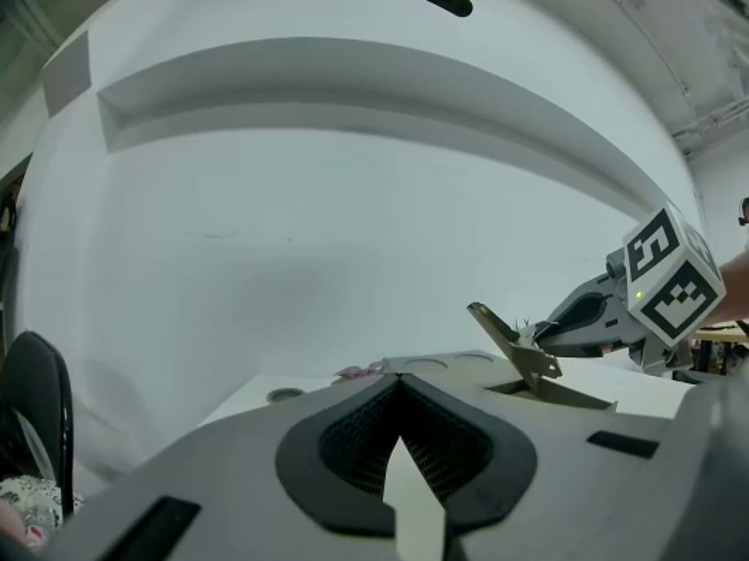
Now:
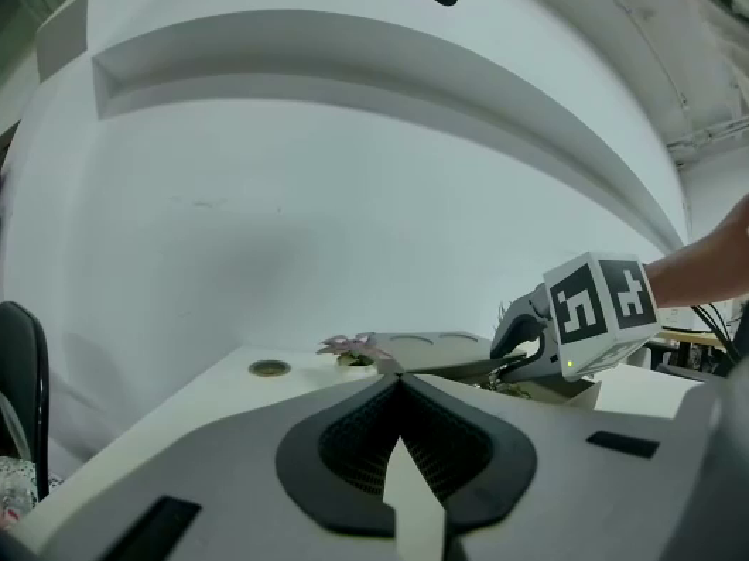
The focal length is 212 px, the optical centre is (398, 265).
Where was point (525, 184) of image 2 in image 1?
[533, 195]
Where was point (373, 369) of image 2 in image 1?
hidden
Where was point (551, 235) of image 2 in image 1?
[564, 245]
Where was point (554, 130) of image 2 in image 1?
[559, 137]
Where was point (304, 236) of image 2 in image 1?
[315, 265]
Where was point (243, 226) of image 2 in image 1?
[255, 258]
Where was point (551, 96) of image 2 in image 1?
[553, 104]
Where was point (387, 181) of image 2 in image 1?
[394, 205]
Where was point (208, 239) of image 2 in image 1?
[222, 271]
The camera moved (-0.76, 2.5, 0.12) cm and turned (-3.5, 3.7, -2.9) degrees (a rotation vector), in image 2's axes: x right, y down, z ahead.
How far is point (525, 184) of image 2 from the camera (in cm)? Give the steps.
Same point in image 1: (533, 195)
Lens distortion: too large to triangulate
Depth ≈ 60.5 cm
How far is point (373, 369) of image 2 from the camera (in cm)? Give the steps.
Same point in image 1: hidden, so can't triangulate
Depth ≈ 26.8 cm
